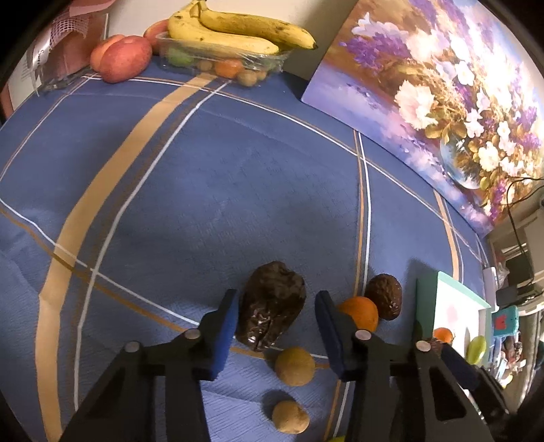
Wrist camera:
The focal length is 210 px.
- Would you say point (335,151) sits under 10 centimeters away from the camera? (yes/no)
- No
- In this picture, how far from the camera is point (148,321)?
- It's roughly 10.3 centimeters from the lens.
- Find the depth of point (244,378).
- I'd estimate 11.0 centimeters.
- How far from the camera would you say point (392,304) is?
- The depth is 14.2 centimeters.
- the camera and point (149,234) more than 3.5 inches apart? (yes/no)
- Yes
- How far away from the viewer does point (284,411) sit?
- Maybe 9.8 centimeters.
